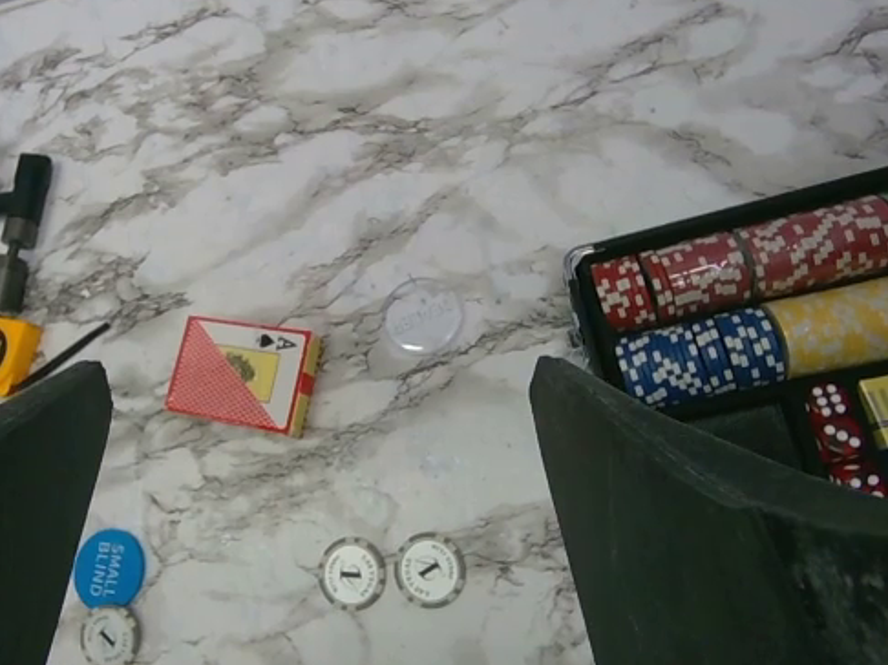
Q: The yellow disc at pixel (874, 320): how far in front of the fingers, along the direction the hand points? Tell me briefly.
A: The yellow disc at pixel (874, 320): 12.0 cm.
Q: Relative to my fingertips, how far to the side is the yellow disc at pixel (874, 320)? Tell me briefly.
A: 25.6 cm to the right, more or less.
